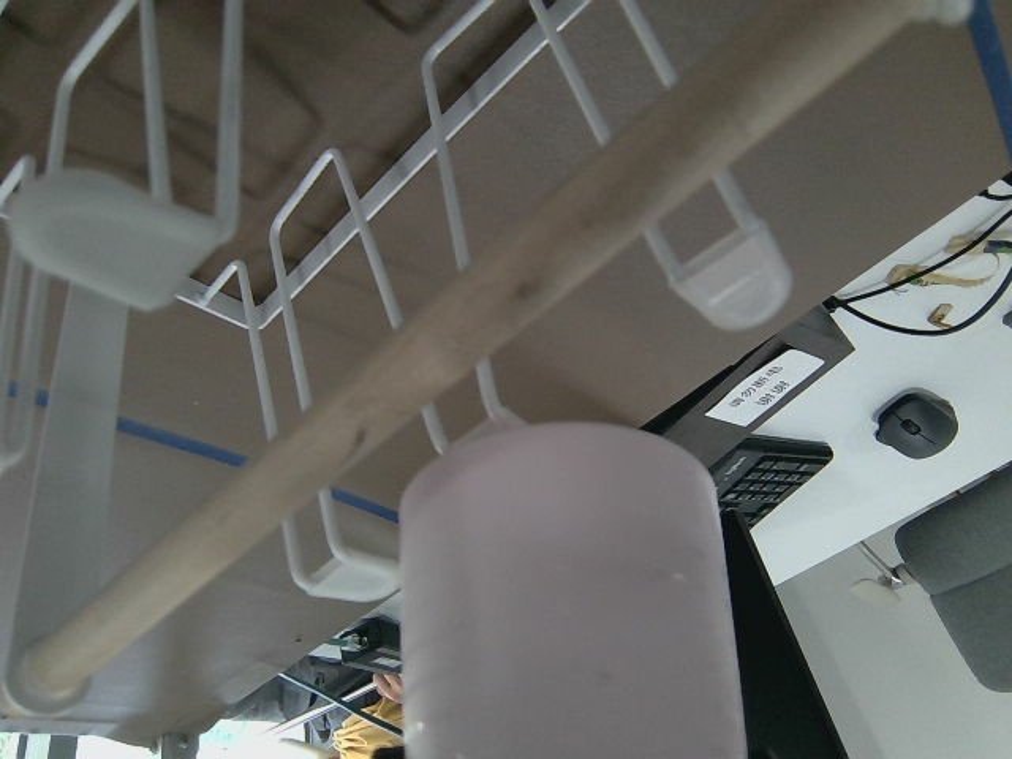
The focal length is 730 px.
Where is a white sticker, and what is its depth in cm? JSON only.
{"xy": [770, 383], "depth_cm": 53.5}
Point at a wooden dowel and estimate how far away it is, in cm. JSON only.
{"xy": [788, 54], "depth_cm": 9.1}
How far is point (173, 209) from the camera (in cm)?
10.7
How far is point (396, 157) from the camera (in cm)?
28.3
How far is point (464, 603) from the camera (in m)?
0.114
